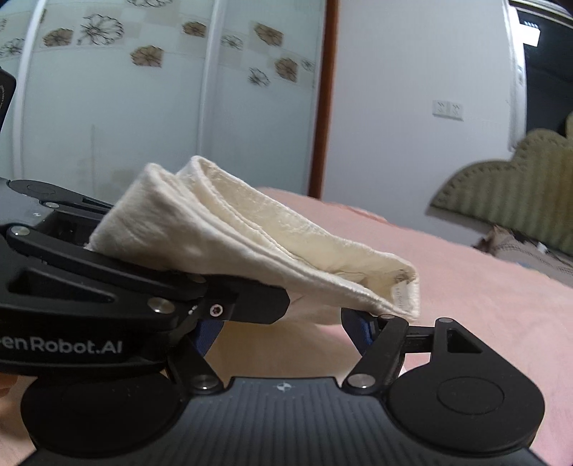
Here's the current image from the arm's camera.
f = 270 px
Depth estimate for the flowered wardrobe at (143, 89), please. 769mm
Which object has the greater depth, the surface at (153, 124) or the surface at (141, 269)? the surface at (153, 124)
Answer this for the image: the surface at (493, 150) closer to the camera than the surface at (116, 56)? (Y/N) N
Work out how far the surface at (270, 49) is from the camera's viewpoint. 1123mm
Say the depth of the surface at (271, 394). 53mm
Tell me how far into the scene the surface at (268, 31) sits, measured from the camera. 1059mm
